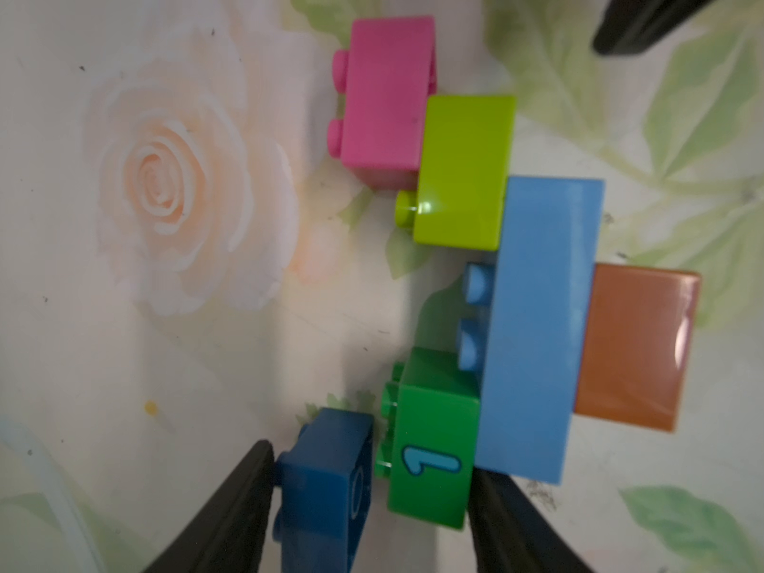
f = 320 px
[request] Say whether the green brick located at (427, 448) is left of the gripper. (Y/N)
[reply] N
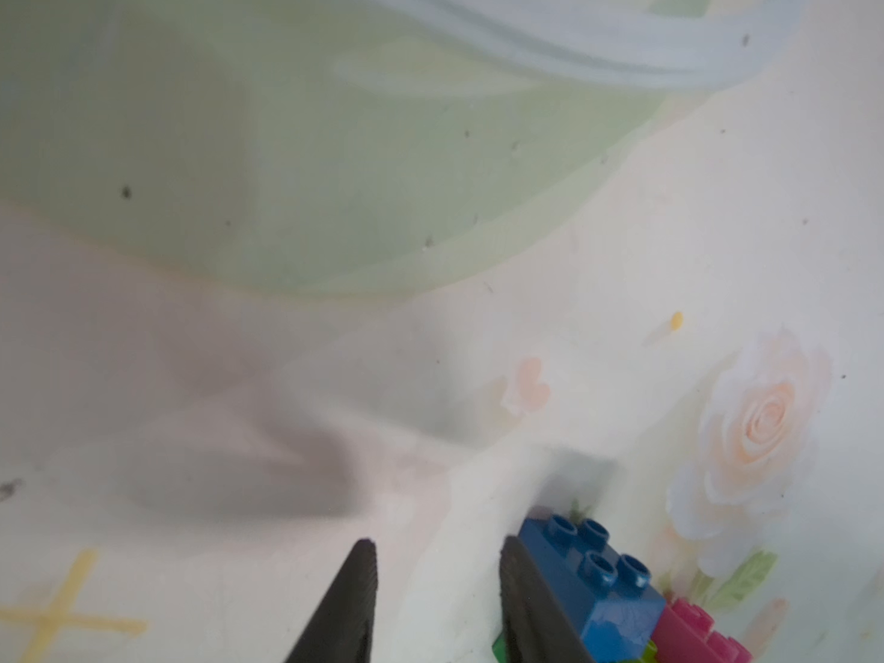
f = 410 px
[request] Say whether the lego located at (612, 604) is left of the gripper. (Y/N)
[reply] N
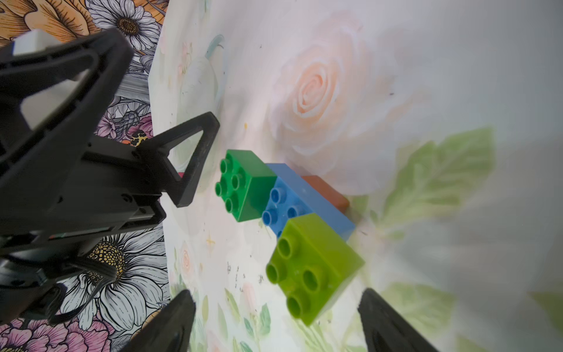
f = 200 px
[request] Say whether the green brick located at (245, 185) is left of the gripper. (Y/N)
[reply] Y
